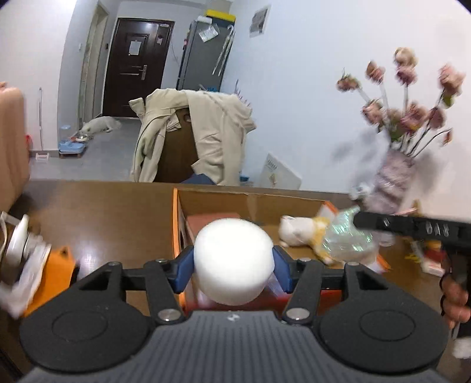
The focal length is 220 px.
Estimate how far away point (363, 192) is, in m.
0.709
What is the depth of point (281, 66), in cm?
141.1
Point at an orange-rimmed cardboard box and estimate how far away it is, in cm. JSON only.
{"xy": [175, 224], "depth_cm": 28.8}
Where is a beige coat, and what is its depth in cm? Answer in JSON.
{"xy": [202, 132], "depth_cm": 98.8}
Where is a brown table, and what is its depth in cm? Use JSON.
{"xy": [102, 215], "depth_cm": 36.0}
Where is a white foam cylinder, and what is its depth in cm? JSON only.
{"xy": [232, 260], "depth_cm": 12.4}
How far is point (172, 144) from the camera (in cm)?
97.0
